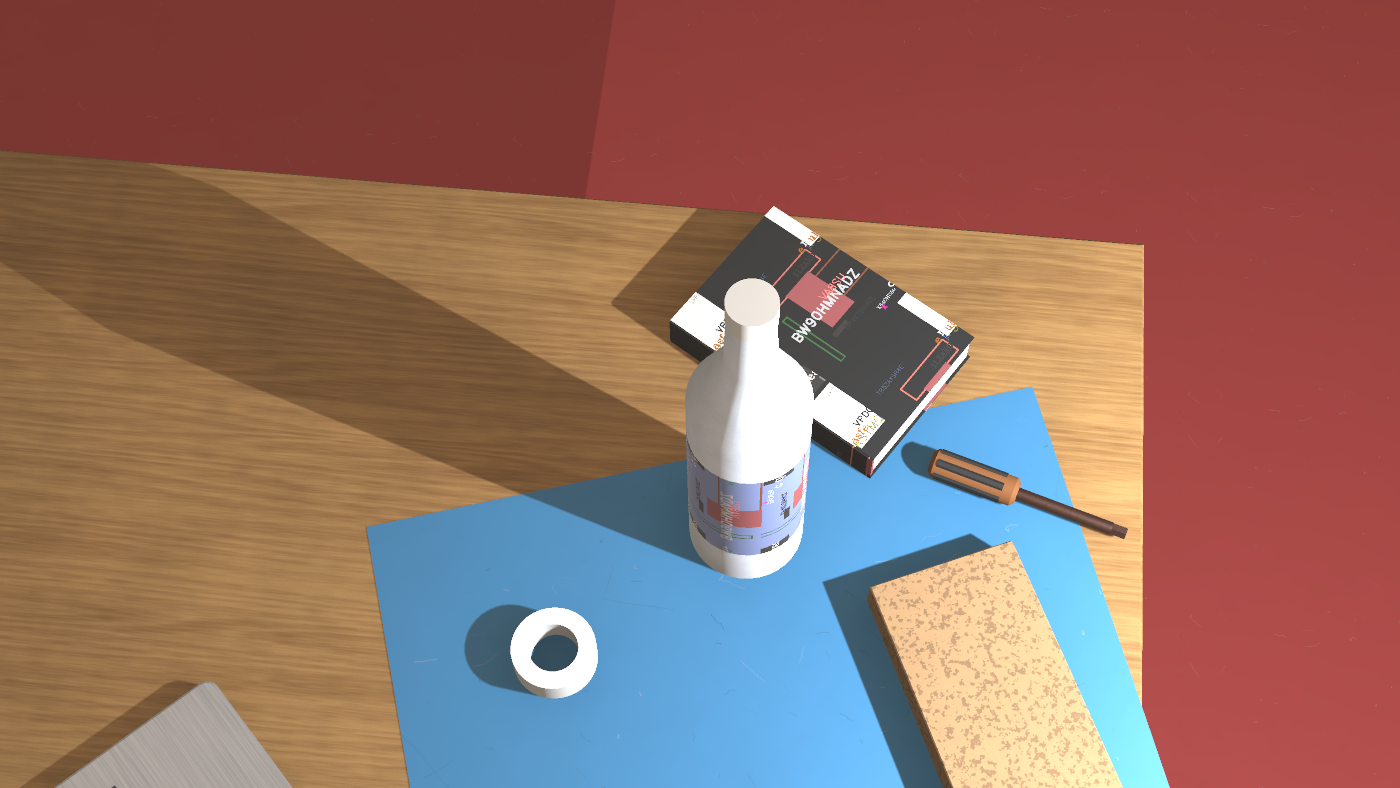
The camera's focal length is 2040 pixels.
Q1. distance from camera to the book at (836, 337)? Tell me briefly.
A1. The depth of the book at (836, 337) is 140 centimeters.

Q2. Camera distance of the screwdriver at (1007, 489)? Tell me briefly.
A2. The screwdriver at (1007, 489) is at a depth of 136 centimeters.

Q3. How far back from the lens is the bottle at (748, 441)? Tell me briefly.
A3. The depth of the bottle at (748, 441) is 118 centimeters.

